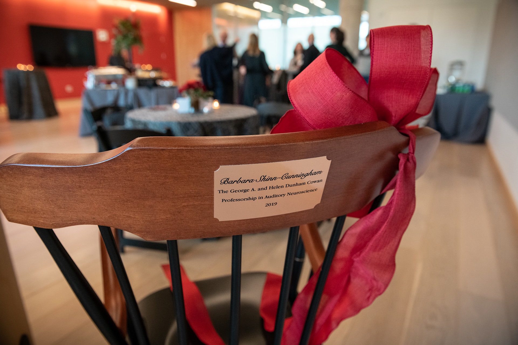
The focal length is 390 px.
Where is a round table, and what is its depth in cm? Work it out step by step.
Location: (196, 120)
Edges: (124, 119), (258, 122)
Apparent size = sqrt((258 - 124)^2 + (122 - 119)^2) = 134 px
True size ≈ 109.5 cm
Depth = focal length * true size / apparent size = 390 * 109.5 / 134 = 318.7 cm
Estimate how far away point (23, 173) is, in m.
0.93
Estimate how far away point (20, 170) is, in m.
0.93
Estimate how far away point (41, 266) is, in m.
2.59
